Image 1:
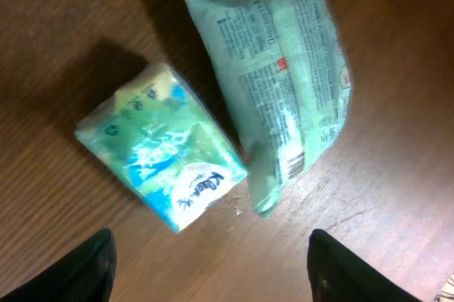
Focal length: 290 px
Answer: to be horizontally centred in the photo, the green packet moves right.
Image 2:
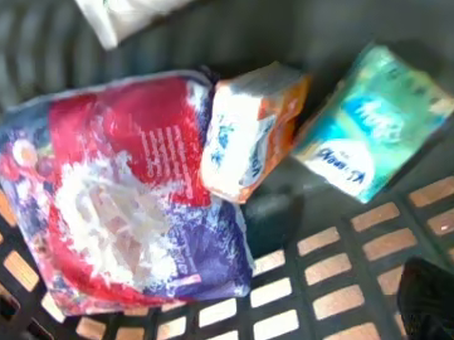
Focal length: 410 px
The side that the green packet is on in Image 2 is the right.
